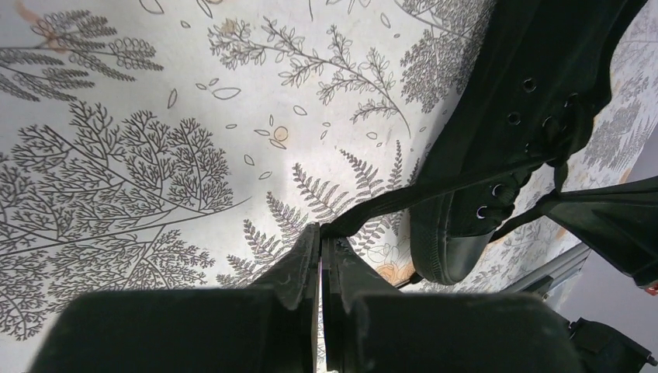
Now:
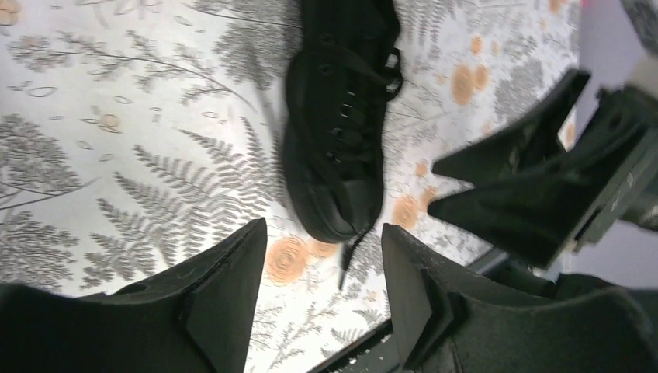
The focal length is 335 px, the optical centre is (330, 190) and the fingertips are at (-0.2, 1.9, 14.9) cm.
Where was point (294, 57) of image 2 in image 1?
[464, 80]
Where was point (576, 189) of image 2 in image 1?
out of view
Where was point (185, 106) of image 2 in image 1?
[354, 123]
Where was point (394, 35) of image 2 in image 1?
[598, 98]
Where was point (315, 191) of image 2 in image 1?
[448, 240]
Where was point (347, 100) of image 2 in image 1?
[521, 158]
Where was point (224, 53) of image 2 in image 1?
[409, 66]
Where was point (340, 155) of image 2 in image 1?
[488, 211]
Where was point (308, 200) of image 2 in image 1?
[437, 247]
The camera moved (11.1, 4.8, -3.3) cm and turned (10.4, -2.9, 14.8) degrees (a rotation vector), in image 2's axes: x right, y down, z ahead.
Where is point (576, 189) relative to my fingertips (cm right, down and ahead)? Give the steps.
Same point in image 1: out of view, so can't triangulate
Depth ≈ 18.4 cm
Right of the camera ≈ 13.7 cm
Down from the camera ≈ 0.0 cm
From the fingertips = (right, down, depth) - fingertips = (13.7, 0.0, 18.4) - (-0.2, 1.9, 14.9) = (13.9, -1.9, 3.5) cm
Would closing now pinch that exact spot? no
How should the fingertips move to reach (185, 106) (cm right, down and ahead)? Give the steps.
Same point in image 1: (354, 123)
Lens distortion: small
With the camera's turn undone = (354, 123) rotated by (-10.4, 2.9, -14.8) degrees = (360, 178)
Parallax in x = 360 - 185 = 175 px
Pixels from centre = 360 - 330 = 30 px
Depth = (focal length * move right - pixels from centre * move ahead) / parallax = (335 * 11.1 - 30 * (-3.3)) / 175 = (3718.5 - (-99)) / 175 = 3817.5 / 175 = 21.8 cm
Right of the camera = (x - centre x) * depth / focal length = (185 - 330) * 21.8 / 335 = -9.4 cm
Down from the camera = (y - centre y) * depth / focal length = (106 - 190) * 21.8 / 335 = -5.5 cm
From the fingertips = (right, down, depth) - fingertips = (-9.4, -5.5, 21.8) - (-0.2, 1.9, 14.9) = (-9.2, -7.4, 6.9) cm
Would closing now pinch that exact spot? no
